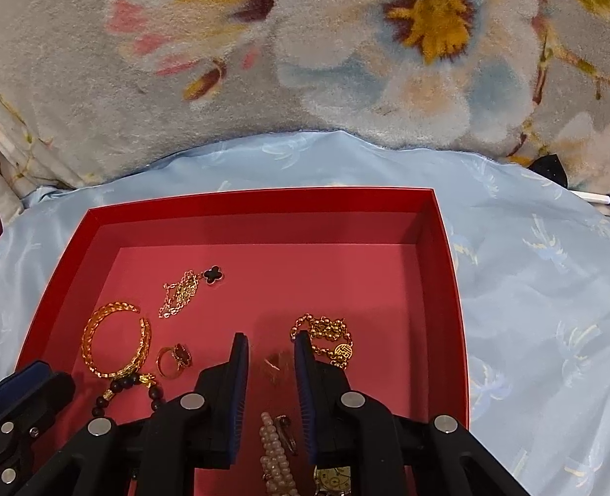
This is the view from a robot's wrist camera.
Question: The red tray seen at (435, 252) or the surface at (411, 106), farther from camera?
Answer: The surface at (411, 106) is further away.

Question: Give me the depth of the surface at (98, 92).
Answer: Somewhere near 0.236 meters.

Question: In this picture, how far from the camera is the surface at (271, 66)?
Answer: It's about 0.222 meters away.

Question: From the camera's point of view, is the surface at (30, 141) or the surface at (521, 213) farther away?
Answer: The surface at (30, 141) is further.

Question: Give the depth of the surface at (298, 40) relative to the camera.
Answer: That's 0.197 meters.

Question: At what distance from the camera does the surface at (379, 261) appear?
Answer: Looks like 0.190 meters.

Question: what is distance between the red tray seen at (435, 252) and the surface at (521, 213)
Answer: Roughly 0.125 meters.

